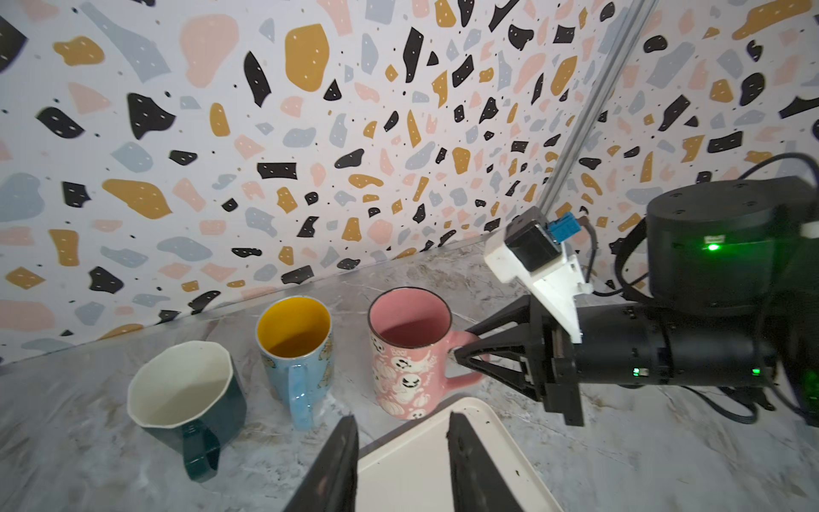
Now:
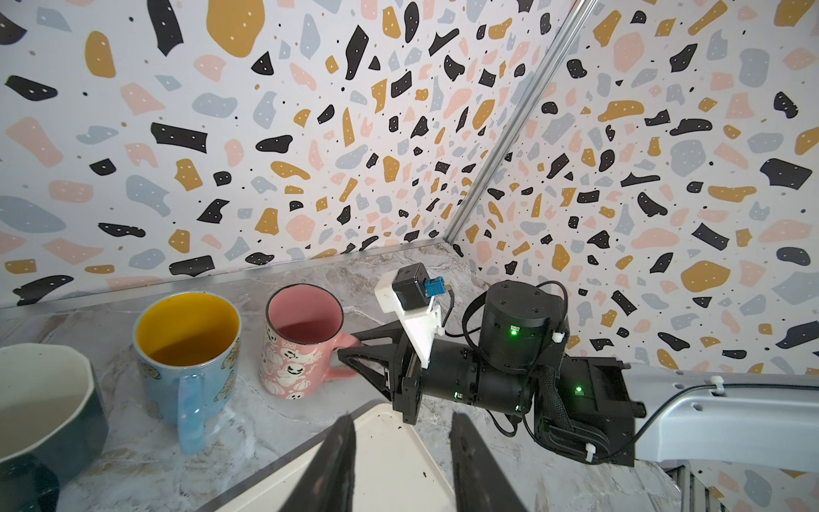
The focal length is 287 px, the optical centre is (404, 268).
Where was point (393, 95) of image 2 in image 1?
[455, 84]
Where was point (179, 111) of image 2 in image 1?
[275, 149]
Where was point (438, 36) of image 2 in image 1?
[497, 8]
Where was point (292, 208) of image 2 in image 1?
[371, 214]
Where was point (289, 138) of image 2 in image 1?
[361, 151]
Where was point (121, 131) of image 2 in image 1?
[238, 174]
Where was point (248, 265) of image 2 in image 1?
[339, 270]
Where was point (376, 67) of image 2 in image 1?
[434, 61]
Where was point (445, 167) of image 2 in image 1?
[523, 145]
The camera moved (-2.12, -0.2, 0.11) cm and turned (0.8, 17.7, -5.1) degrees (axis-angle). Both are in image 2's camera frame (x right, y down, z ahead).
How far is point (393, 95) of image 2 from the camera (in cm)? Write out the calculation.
Match in image 1: (455, 84)
Lens distortion: small, but non-square pixels can throw off triangulation
Depth ≈ 47.6 cm
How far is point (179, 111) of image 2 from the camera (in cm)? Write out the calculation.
Match in image 1: (275, 149)
Lens distortion: small, but non-square pixels can throw off triangulation
Depth ≈ 32.0 cm
